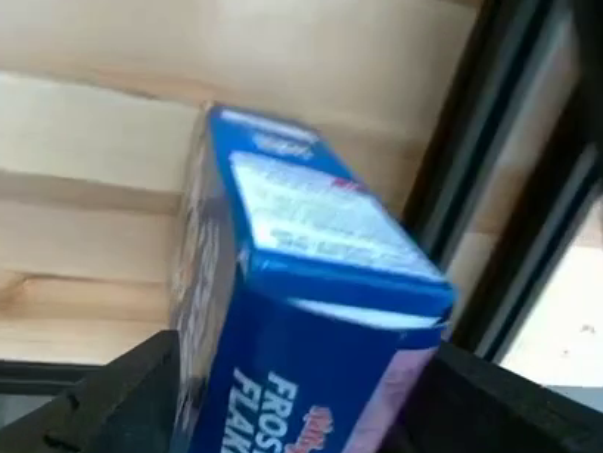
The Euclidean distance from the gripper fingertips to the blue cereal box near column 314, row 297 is 0.035 m.
